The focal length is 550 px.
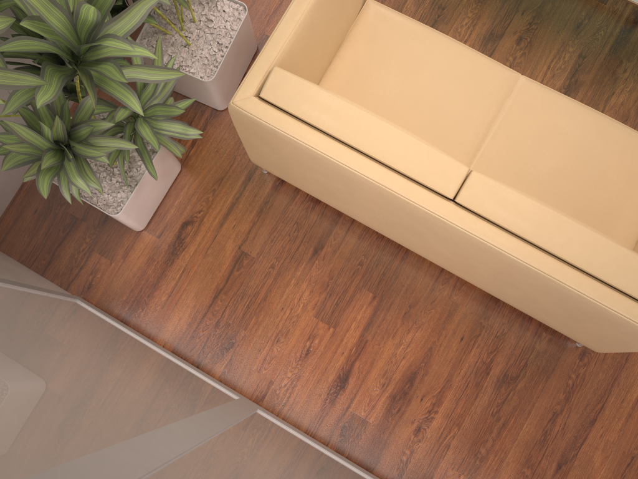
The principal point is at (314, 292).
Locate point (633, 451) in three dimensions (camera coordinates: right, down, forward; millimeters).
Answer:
(1476, 736, 2550)

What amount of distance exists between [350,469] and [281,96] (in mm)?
1576

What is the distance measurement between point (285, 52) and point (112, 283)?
1.44 metres

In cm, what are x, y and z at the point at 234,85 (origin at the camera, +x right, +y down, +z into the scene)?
(-41, -106, 281)

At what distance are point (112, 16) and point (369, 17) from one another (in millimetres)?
1103

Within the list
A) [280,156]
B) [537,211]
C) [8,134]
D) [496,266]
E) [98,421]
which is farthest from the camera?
[280,156]

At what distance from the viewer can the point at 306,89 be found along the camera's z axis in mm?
1968

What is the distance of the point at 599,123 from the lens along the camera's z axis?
231 centimetres

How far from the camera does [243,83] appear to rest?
2023mm

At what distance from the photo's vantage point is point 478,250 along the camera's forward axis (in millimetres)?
2002

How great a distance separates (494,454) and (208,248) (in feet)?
5.59

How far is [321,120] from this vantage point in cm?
196

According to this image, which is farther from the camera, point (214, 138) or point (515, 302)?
point (214, 138)

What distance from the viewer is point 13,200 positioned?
286cm

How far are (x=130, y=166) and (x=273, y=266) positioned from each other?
81 centimetres

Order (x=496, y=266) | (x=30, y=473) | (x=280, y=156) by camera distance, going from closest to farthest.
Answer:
1. (x=30, y=473)
2. (x=496, y=266)
3. (x=280, y=156)

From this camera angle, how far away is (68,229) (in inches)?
111

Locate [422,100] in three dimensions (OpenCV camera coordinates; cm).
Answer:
(46, -83, 237)

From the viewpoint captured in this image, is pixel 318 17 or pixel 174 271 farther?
pixel 174 271

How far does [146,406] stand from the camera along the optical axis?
5.20 feet

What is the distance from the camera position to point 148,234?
2800 millimetres

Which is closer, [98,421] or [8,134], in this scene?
[98,421]

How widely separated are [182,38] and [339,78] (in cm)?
81
